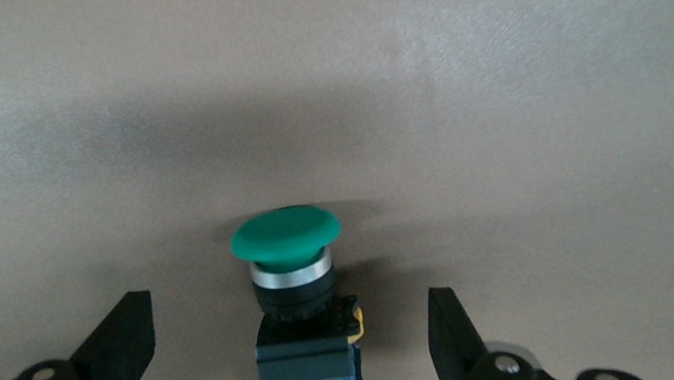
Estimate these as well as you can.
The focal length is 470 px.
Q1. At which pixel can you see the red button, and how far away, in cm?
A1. There isn't a red button in this view.

Q2. Locate the button and estimate the distance from the camera (cm).
A2. column 285, row 242, 16.4 cm

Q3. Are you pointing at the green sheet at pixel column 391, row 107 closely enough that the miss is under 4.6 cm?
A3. The camera can't see the green sheet from here.

